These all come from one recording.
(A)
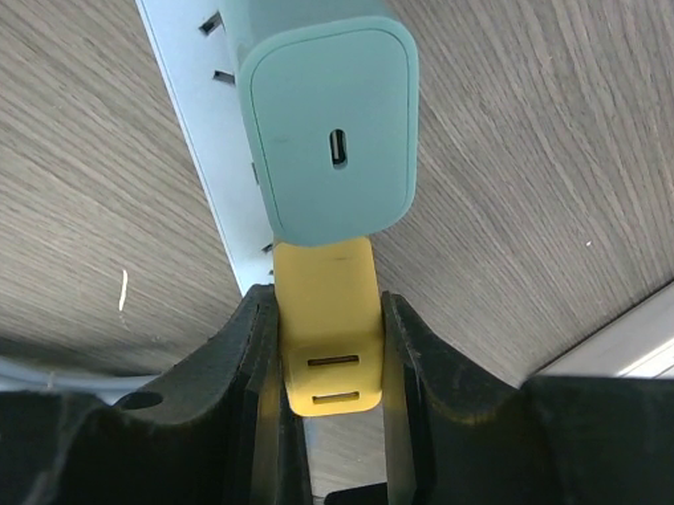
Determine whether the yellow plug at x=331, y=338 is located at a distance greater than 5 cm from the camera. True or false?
true
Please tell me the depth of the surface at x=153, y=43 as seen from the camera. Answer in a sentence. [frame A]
Measured from the camera, the surface at x=153, y=43 is 13.2 cm away.
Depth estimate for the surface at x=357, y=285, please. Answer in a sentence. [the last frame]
The scene depth at the surface at x=357, y=285 is 12.6 cm.
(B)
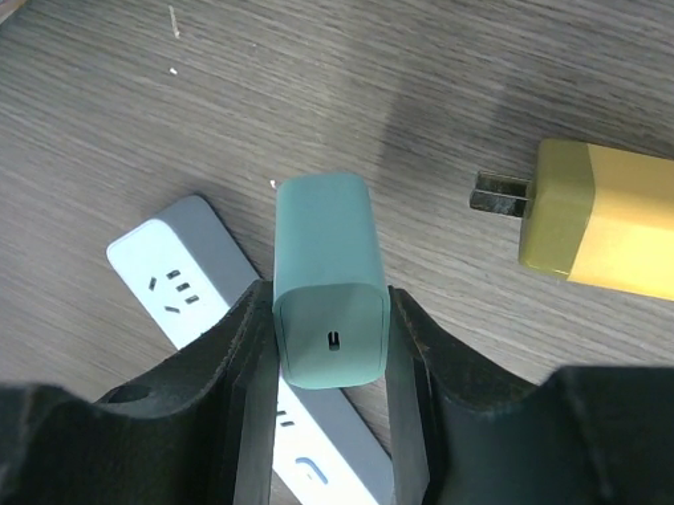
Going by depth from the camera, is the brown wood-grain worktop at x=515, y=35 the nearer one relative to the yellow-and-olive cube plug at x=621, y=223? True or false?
false
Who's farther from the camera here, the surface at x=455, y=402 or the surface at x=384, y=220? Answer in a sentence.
In this photo, of the surface at x=455, y=402 and the surface at x=384, y=220, the more distant one is the surface at x=384, y=220.
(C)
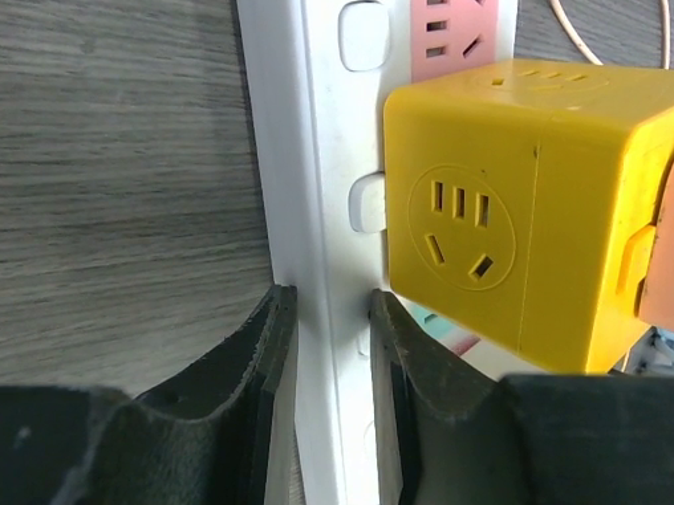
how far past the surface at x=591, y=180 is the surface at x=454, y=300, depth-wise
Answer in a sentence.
The range offset of the surface at x=454, y=300 beyond the surface at x=591, y=180 is 3.6 cm.
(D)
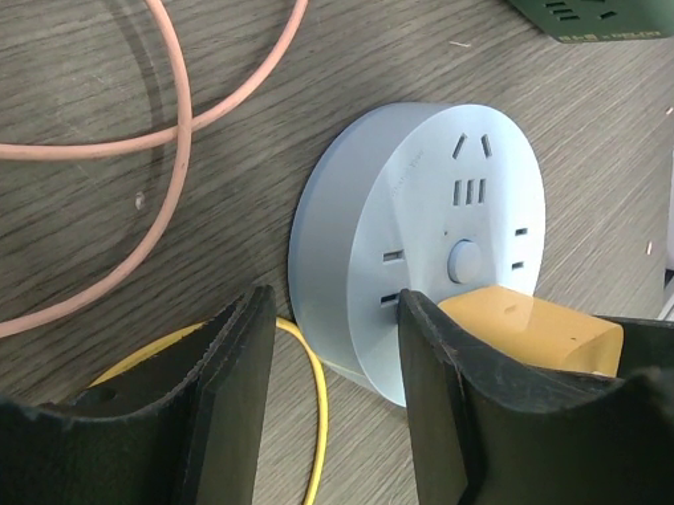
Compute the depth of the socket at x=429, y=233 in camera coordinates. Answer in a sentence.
The socket at x=429, y=233 is at a depth of 15.4 cm.
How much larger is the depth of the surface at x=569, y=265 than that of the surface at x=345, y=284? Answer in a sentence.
The extra depth of the surface at x=569, y=265 over the surface at x=345, y=284 is 15.8 cm.
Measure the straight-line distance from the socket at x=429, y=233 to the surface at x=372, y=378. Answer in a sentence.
The Euclidean distance from the socket at x=429, y=233 to the surface at x=372, y=378 measures 4.5 cm.
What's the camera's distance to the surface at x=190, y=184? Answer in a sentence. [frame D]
The camera sees the surface at x=190, y=184 at a depth of 13.2 cm.
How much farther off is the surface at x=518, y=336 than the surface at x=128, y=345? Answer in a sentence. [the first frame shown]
The difference in camera distance, the surface at x=518, y=336 minus the surface at x=128, y=345, is 6.8 cm.
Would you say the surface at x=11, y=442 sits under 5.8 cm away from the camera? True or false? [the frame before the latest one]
true
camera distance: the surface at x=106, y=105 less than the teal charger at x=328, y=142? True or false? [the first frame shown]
false
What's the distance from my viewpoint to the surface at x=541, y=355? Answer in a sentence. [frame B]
From the lens, the surface at x=541, y=355 is about 19.7 cm away.
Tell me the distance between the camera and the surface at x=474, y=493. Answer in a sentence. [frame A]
The distance from the camera to the surface at x=474, y=493 is 5.2 cm.
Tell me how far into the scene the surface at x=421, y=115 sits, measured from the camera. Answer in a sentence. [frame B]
As far as I can tell, the surface at x=421, y=115 is 16.8 cm from the camera.
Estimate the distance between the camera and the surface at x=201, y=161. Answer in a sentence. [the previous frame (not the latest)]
Looking through the camera, the surface at x=201, y=161 is about 13.5 cm away.
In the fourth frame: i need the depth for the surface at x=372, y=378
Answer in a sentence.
Seen from the camera, the surface at x=372, y=378 lies at a depth of 15.3 cm.
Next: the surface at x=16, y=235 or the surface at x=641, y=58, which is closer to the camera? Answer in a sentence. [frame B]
Looking at the surface at x=16, y=235 and the surface at x=641, y=58, what sits nearer the lens is the surface at x=641, y=58.
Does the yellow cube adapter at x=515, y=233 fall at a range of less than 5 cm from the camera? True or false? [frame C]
false
